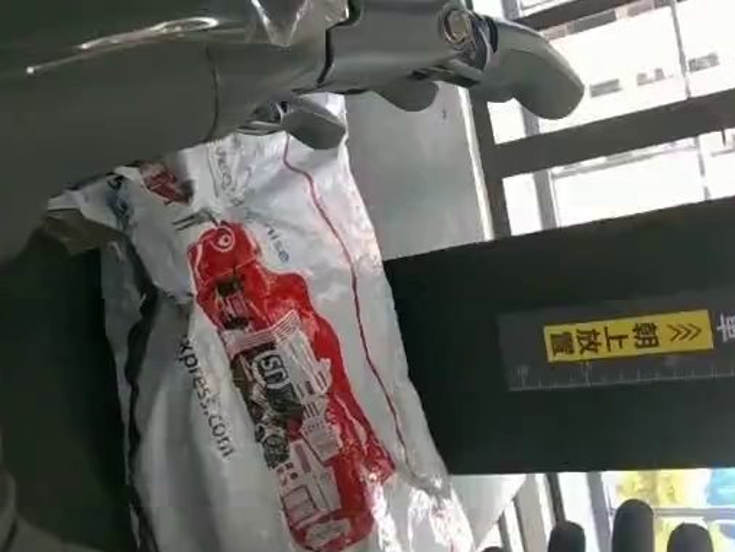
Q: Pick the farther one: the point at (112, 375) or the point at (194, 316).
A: point at (112, 375)
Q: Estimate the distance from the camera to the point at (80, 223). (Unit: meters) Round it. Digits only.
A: 0.20
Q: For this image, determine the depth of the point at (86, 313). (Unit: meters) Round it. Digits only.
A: 0.23
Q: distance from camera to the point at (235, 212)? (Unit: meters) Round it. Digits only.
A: 0.23
